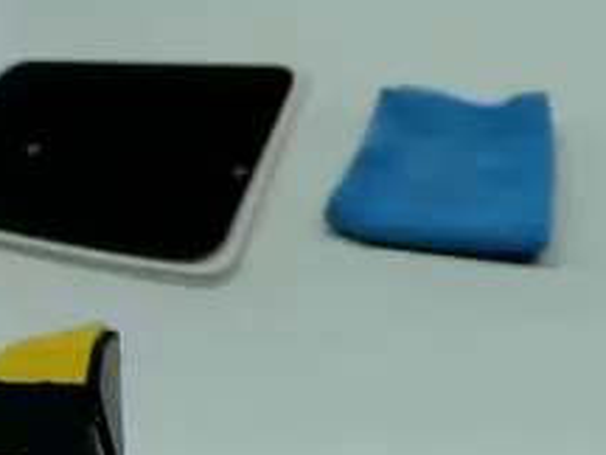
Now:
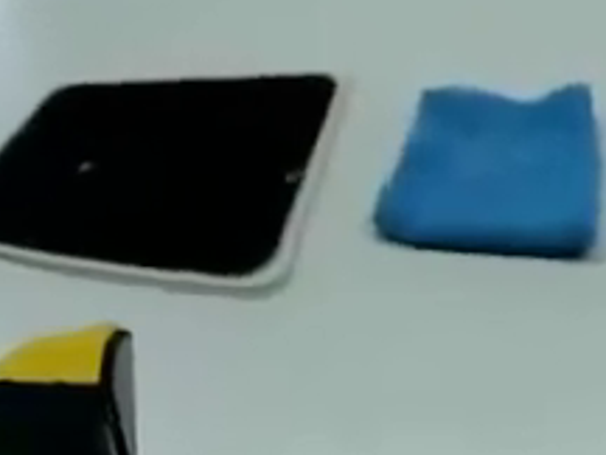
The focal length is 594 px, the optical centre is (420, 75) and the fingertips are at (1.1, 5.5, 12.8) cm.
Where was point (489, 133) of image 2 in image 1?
[447, 135]
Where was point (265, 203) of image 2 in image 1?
[216, 193]
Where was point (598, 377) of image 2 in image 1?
[555, 383]
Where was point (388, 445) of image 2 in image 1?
[340, 442]
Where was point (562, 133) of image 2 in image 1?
[519, 138]
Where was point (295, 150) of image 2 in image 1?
[249, 141]
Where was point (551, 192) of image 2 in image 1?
[507, 195]
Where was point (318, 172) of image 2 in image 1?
[271, 164]
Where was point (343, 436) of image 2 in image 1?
[294, 432]
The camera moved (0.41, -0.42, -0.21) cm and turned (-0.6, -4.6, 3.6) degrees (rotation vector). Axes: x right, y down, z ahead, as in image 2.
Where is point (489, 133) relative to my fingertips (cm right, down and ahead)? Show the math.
In image 1: (447, 135)
Lens distortion: too large to triangulate
Depth ≈ 29.2 cm
Right of the camera = (x − centre x) × depth / focal length = (489 − 420) × 29.2 / 594 = 3.4 cm
Down from the camera = (y − centre y) × depth / focal length = (133 − 75) × 29.2 / 594 = 2.9 cm
Offset = (right, down, depth) − fingertips = (3.4, 2.9, 29.2) − (1.1, 5.5, 12.8) = (2.3, -2.6, 16.4) cm
Would closing now pinch that exact spot? no
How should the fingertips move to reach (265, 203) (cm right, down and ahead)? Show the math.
In image 1: (216, 193)
Lens distortion: too large to triangulate
Depth ≈ 26.9 cm
Right of the camera ≈ -7.3 cm
Down from the camera ≈ 6.0 cm
Offset = (right, down, depth) − fingertips = (-7.3, 6.0, 26.9) − (1.1, 5.5, 12.8) = (-8.4, 0.5, 14.1) cm
Would closing now pinch that exact spot? no
